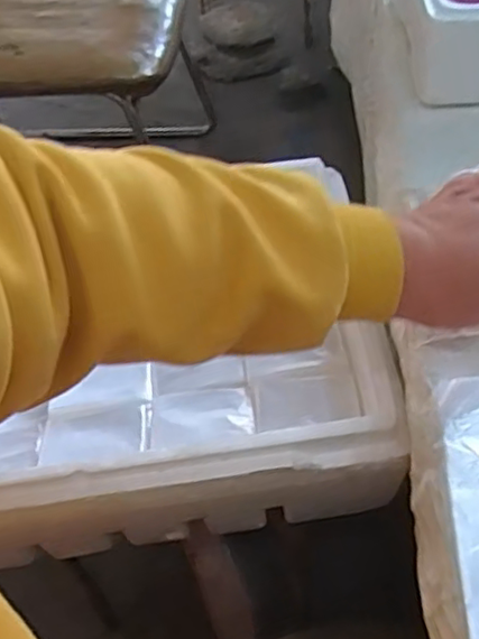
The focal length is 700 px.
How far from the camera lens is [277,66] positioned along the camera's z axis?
1.625m

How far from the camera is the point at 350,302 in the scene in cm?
39.2

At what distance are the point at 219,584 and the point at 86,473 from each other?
488 mm

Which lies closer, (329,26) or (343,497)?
(343,497)

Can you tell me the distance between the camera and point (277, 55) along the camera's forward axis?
1.645m

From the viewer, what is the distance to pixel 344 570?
98.0 centimetres

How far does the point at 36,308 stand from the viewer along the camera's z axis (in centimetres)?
29.8

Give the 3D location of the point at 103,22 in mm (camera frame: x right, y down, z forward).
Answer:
(-203, -449, 1101)

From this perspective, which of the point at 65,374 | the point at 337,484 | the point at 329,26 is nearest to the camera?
the point at 65,374

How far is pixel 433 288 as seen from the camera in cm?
39.1

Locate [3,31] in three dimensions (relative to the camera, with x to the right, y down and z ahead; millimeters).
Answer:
(-349, -429, 1096)

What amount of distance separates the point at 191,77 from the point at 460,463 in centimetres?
153.6

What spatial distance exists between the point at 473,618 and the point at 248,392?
286 millimetres

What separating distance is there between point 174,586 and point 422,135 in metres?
0.647

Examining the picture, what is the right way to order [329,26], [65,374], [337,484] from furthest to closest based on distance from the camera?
[329,26] > [337,484] > [65,374]

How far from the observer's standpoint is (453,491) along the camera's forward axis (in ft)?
1.261

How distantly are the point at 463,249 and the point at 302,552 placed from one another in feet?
2.361

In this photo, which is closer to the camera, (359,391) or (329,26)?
(359,391)

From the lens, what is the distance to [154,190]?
0.340 meters

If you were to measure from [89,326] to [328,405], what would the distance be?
28.7cm

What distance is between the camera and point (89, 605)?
0.869 m

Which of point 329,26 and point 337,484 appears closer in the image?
point 337,484

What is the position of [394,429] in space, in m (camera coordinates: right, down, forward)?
(0.116, 0.083, 0.508)
